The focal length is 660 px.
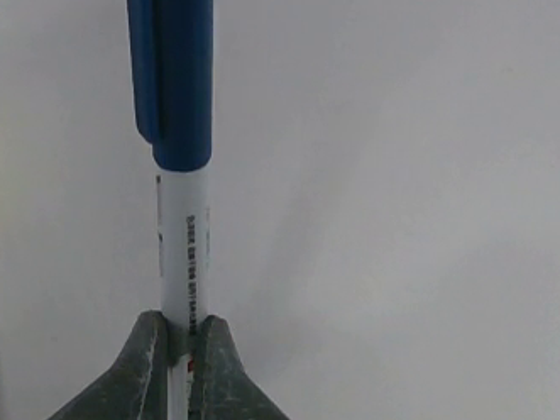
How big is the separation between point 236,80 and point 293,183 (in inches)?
1.43

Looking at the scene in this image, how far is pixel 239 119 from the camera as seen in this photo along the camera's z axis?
20.5cm

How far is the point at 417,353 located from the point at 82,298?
4.12 inches

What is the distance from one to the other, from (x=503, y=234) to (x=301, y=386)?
8.7 cm

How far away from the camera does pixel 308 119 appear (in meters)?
0.212

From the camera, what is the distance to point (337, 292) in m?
0.205

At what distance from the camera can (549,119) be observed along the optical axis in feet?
0.794

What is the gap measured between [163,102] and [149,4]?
1.6 centimetres

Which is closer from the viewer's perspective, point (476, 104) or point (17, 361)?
point (17, 361)

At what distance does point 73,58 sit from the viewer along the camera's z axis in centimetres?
19.1

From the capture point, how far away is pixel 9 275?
17.5 centimetres

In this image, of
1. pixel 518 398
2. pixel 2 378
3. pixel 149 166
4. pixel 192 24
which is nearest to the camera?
pixel 192 24

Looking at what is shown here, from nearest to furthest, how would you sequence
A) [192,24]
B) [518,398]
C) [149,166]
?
[192,24], [149,166], [518,398]

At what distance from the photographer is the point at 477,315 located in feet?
0.721

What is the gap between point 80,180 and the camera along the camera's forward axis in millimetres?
186

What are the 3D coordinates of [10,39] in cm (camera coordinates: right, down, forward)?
(-7.7, -4.9, 18.6)

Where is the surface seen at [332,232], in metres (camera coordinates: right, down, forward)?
(0.016, 0.007, 0.208)

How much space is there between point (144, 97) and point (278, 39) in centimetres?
11.6

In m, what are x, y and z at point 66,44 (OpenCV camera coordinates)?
(-0.062, -0.048, 0.191)

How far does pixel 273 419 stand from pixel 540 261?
6.67 inches

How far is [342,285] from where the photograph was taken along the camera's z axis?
206mm

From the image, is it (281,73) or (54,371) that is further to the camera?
(281,73)

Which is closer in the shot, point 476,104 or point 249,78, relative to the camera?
point 249,78
